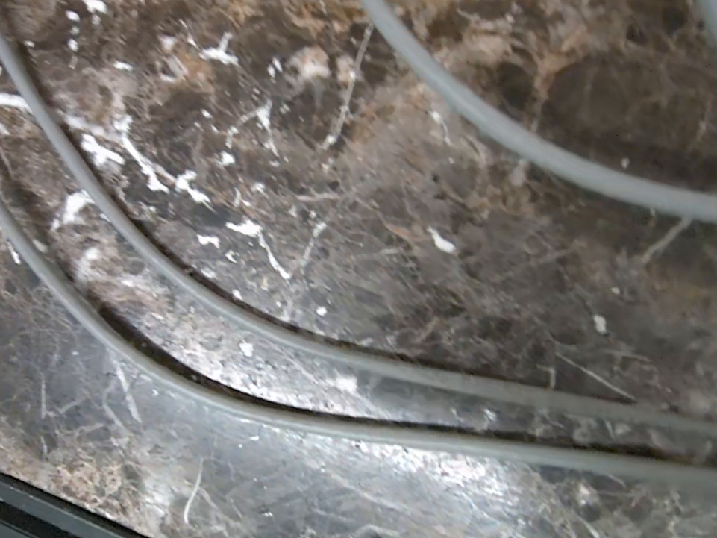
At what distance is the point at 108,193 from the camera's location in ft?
0.643

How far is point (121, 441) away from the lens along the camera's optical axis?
0.200m

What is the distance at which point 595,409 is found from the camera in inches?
6.88

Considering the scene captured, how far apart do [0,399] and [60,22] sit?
154 mm

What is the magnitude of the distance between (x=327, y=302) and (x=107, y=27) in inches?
5.30

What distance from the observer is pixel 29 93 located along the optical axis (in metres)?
0.191

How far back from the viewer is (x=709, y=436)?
0.172 meters

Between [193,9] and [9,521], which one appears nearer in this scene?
[193,9]

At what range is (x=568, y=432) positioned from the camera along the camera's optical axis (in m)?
0.178

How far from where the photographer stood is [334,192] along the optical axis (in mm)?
184

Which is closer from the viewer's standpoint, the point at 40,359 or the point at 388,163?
the point at 388,163

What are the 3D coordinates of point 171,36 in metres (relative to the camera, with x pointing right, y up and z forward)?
(-0.073, 0.084, 0.190)

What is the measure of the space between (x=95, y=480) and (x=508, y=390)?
6.80 inches

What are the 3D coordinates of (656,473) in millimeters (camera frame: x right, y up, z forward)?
(97, -64, 174)

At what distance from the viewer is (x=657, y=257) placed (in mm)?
172

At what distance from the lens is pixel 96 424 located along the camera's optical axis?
0.201m

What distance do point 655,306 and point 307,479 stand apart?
0.437ft

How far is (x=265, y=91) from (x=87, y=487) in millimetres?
172

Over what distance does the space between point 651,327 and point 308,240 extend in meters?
0.118

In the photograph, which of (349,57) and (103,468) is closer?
(349,57)

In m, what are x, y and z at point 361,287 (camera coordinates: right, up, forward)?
(0.000, -0.007, 0.185)
